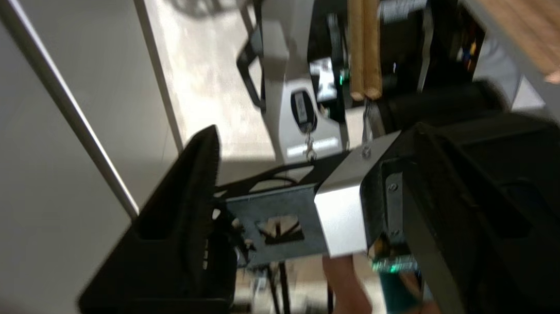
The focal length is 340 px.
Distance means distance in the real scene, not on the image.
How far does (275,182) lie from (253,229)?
7.4cm

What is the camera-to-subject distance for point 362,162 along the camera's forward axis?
0.369 meters

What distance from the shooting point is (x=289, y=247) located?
434mm

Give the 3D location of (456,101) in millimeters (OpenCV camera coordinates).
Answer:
(234, -74, 432)

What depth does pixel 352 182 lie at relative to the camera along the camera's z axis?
0.354 m

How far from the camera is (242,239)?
1.398 feet

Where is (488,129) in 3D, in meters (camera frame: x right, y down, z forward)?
(0.222, -0.029, 0.347)

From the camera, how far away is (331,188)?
1.180 ft

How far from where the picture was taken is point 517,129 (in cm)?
33.8

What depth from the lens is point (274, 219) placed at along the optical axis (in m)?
0.404

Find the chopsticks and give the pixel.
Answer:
(363, 32)

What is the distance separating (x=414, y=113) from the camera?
445mm
